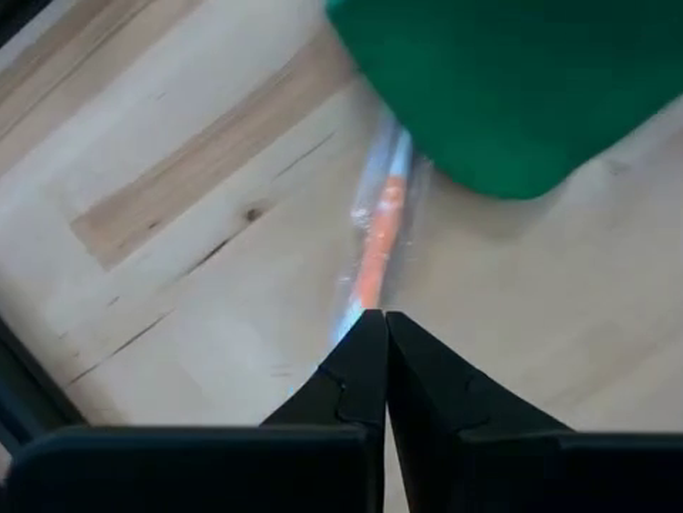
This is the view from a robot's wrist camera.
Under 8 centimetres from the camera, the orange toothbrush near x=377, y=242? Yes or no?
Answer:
no
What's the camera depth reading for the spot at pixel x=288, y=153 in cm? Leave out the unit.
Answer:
18.1
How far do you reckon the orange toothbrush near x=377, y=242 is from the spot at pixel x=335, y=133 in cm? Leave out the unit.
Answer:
4.6
